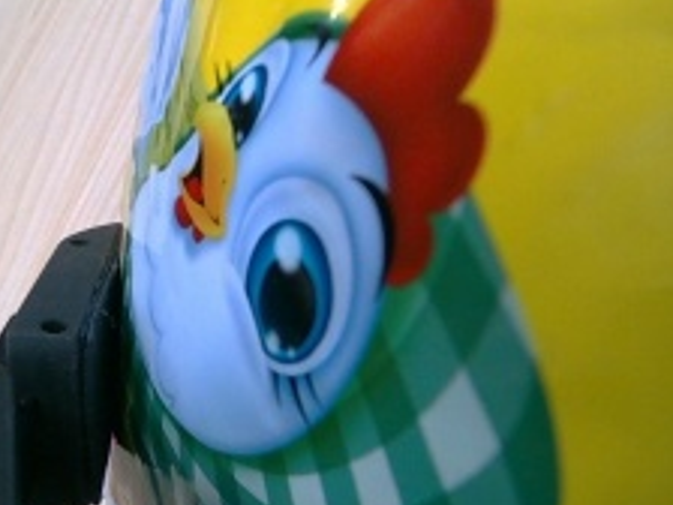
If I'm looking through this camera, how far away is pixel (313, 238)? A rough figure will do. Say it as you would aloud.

Sixty-three millimetres

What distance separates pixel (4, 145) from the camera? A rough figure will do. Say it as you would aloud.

Two hundred eighty-four millimetres

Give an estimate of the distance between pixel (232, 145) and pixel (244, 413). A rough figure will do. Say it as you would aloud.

Twenty-nine millimetres

